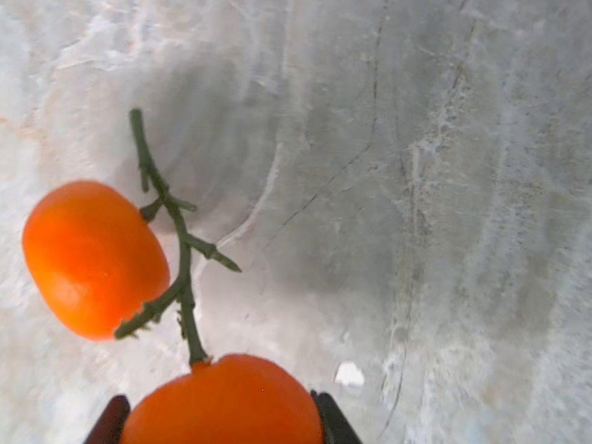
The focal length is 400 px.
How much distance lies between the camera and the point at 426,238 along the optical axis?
14.3cm

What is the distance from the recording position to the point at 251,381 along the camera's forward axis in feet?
0.25

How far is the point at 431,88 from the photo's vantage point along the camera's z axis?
143mm

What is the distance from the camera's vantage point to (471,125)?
14.3 cm

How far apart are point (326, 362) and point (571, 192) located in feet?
0.29

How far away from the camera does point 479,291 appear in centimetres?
14.2

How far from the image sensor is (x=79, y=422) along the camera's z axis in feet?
0.48

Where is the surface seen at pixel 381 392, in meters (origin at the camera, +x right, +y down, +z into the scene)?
(0.025, 0.050, 0.142)

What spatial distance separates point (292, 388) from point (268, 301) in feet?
0.20

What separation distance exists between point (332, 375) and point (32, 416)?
114 millimetres

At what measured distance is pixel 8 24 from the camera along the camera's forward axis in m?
0.15

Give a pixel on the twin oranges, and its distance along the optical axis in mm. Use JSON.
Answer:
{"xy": [95, 260], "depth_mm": 98}

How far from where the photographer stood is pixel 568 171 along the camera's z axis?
0.14 m

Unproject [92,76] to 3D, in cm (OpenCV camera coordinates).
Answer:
(-8.2, -5.5, 14.7)

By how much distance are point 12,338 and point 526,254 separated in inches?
7.26
